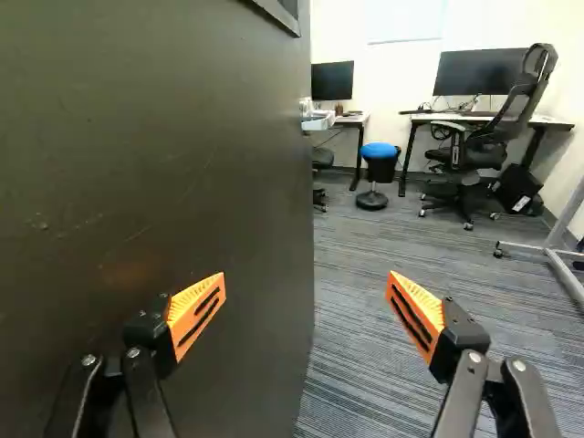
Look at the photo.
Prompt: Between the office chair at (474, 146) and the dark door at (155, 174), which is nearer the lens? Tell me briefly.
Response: The dark door is in front.

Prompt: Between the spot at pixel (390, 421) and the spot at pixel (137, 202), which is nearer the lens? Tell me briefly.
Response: The spot at pixel (137, 202) is in front.

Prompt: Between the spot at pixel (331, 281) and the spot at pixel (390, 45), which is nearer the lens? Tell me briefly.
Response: The spot at pixel (331, 281) is in front.

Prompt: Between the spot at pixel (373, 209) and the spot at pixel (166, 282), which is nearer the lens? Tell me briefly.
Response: The spot at pixel (166, 282) is in front.

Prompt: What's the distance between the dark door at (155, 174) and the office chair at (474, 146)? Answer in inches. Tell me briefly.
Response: It's about 81.6 inches.

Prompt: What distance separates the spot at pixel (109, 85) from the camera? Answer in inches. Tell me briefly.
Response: Looks like 4.4 inches.

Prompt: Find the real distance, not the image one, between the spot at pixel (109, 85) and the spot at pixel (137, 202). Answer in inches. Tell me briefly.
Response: 2.5 inches

